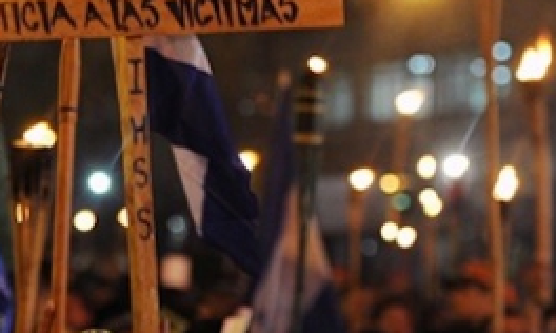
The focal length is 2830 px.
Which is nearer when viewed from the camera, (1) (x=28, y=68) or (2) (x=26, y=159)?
(2) (x=26, y=159)

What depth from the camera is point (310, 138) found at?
12.7 m

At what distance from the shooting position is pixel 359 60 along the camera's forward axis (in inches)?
2011

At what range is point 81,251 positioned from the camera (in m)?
31.2

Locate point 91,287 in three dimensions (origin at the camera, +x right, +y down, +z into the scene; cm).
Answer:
(-124, 80, 1877)

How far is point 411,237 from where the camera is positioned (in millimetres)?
29182

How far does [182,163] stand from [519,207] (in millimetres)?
30542

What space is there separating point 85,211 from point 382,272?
10.8 meters

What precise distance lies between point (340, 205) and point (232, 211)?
33.3 metres

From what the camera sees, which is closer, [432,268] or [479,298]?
[479,298]

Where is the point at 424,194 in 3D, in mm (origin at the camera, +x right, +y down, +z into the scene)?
(1106, 214, 21451)

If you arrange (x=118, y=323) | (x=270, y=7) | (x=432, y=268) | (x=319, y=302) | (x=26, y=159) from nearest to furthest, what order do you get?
(x=270, y=7) → (x=26, y=159) → (x=118, y=323) → (x=319, y=302) → (x=432, y=268)

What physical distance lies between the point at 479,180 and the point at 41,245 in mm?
39537

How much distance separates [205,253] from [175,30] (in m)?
16.8

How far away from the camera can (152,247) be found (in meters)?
6.09

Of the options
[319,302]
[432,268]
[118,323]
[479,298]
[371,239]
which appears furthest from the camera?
[371,239]

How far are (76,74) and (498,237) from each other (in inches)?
195

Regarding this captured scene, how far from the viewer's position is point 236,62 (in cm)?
2867

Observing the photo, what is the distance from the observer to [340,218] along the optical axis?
4033 cm

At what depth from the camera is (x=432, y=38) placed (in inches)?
1826

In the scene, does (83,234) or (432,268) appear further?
(83,234)

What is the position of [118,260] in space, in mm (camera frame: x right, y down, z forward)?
(-1772, 1045, 31539)

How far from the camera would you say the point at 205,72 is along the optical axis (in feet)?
24.0
